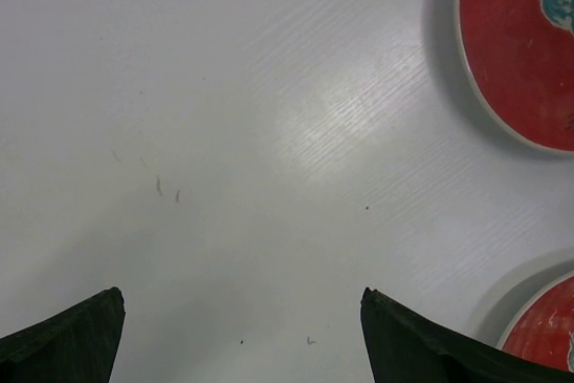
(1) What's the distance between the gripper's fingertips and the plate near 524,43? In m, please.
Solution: ~0.31 metres
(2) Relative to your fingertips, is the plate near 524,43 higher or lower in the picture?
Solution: higher
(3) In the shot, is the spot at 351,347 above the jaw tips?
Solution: no
